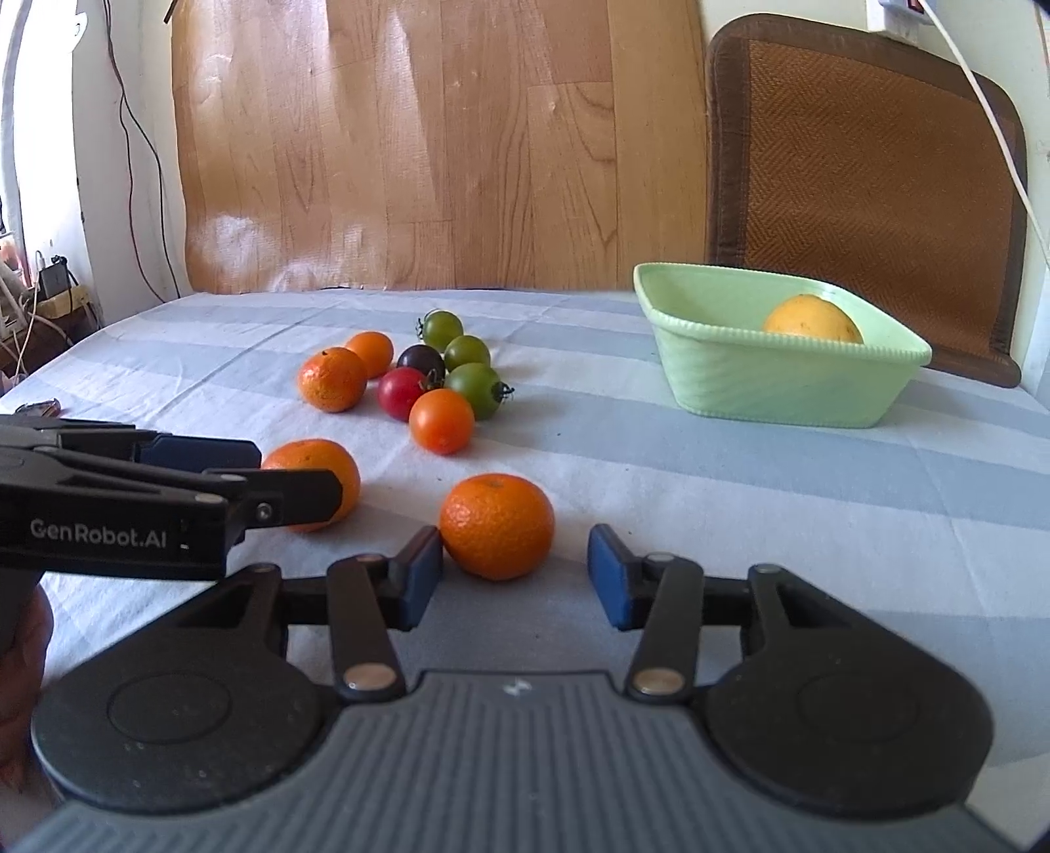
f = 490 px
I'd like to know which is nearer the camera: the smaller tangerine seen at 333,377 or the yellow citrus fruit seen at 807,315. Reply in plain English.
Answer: In this photo, of the smaller tangerine seen at 333,377 and the yellow citrus fruit seen at 807,315, the one closer to the camera is the yellow citrus fruit.
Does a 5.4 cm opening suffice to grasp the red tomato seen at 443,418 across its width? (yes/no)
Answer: yes
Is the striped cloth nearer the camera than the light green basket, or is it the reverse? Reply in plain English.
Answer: For the striped cloth versus the light green basket, closer to the camera is the striped cloth.
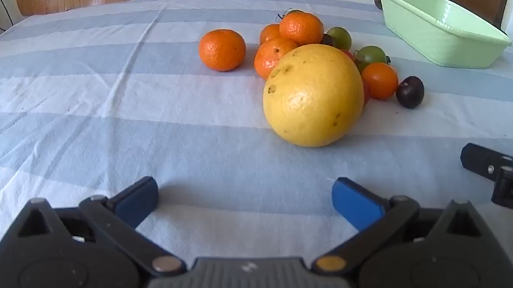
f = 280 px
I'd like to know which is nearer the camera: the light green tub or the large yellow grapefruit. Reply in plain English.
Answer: In this photo, of the light green tub and the large yellow grapefruit, the one closer to the camera is the large yellow grapefruit.
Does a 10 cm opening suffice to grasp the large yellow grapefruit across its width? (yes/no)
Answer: yes
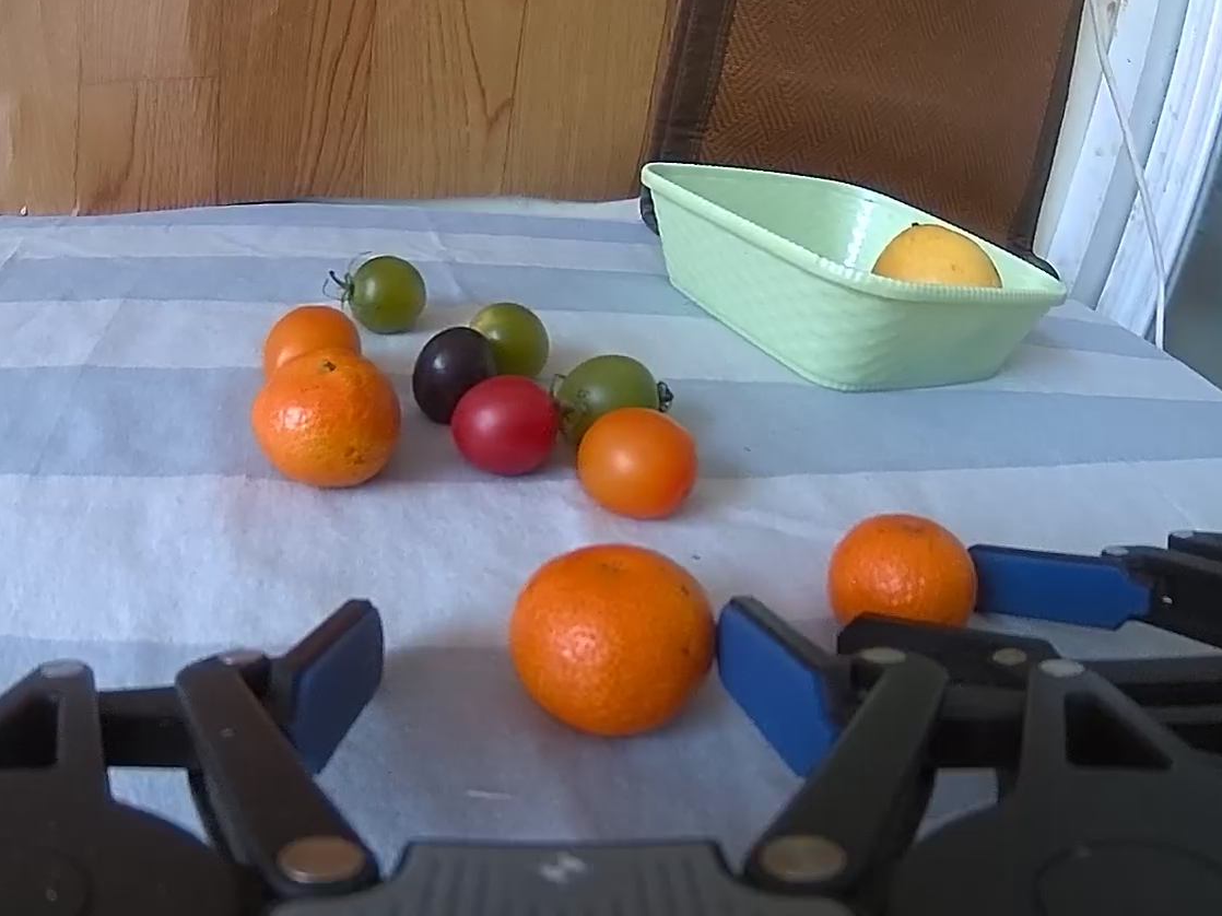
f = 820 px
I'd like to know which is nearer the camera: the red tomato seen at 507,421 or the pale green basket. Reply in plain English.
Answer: In this photo, of the red tomato seen at 507,421 and the pale green basket, the one closer to the camera is the red tomato.
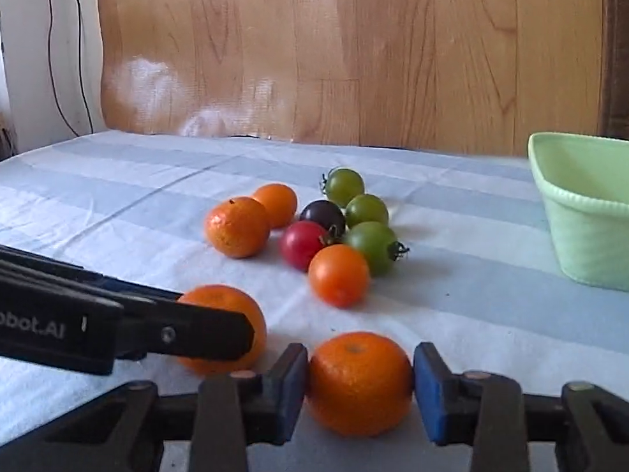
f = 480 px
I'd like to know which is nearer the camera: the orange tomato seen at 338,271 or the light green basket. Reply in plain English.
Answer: In this photo, of the orange tomato seen at 338,271 and the light green basket, the one closer to the camera is the orange tomato.
